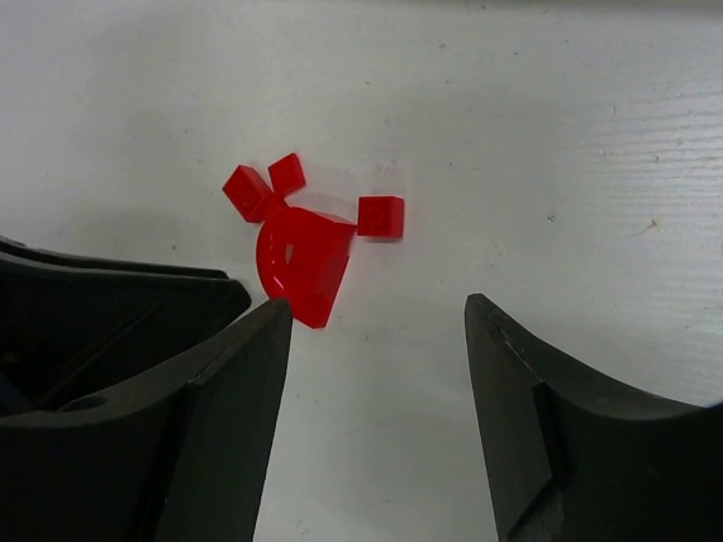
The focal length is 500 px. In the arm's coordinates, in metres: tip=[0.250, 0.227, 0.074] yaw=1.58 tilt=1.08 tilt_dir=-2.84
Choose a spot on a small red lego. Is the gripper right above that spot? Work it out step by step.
Small red lego: pixel (380, 212)
Where the gripper would land: (448, 305)
Error right in the image ≈ -0.025 m
Error up in the image ≈ 0.038 m
Image right, in the arm's axes = (cos(yaw), sin(yaw)) = (cos(1.58), sin(1.58)) = (-0.009, 1.000)
Image up, in the arm's axes = (-sin(yaw), cos(yaw)) = (-1.000, -0.009)
Move = error right · image right + error up · image up = -0.025 · (-0.009, 1.000) + 0.038 · (-1.000, -0.009) = (-0.038, -0.025) m
Goal = tip + move = (0.250, 0.227) + (-0.038, -0.025) = (0.212, 0.202) m
Length of the move = √((-0.038)² + (-0.025)²) = 0.045 m
Lined up (within 0.02 m)? 0.045 ≥ 0.02, so no
